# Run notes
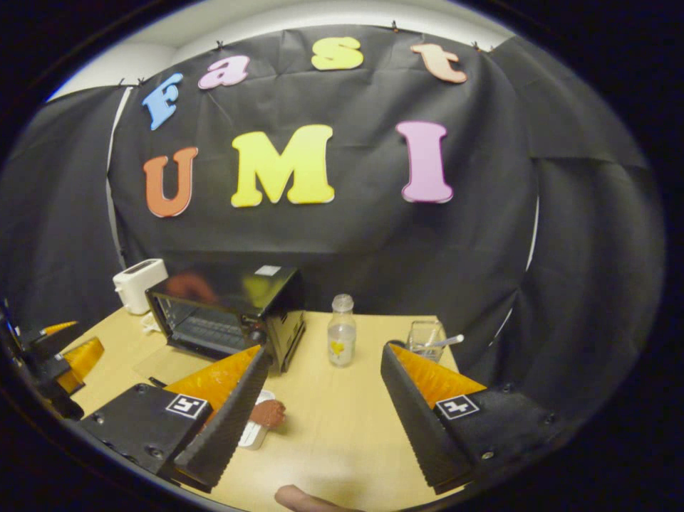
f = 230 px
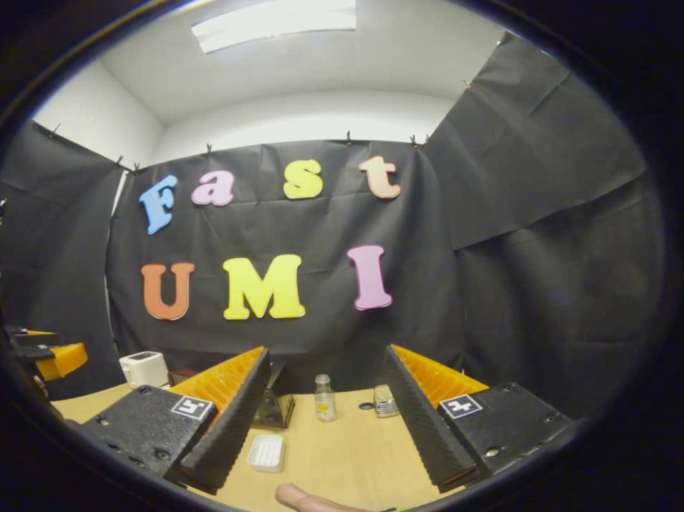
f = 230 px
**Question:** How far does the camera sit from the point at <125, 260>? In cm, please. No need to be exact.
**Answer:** approximately 77 centimeters

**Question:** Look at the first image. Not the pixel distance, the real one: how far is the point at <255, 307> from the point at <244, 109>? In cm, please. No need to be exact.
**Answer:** approximately 74 centimeters

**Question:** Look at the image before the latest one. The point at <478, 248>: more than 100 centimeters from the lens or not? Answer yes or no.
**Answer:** no

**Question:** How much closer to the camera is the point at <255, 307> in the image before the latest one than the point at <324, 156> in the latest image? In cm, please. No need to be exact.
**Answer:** 72 centimeters

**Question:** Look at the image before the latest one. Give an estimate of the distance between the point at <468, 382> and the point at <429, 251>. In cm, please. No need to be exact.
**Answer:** approximately 66 centimeters

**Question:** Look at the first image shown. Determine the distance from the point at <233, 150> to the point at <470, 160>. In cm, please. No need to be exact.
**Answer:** approximately 80 centimeters

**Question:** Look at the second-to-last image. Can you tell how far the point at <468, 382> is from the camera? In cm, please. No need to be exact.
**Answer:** approximately 8 centimeters

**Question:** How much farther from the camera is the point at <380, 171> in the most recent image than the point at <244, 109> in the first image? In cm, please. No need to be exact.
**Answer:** 52 centimeters

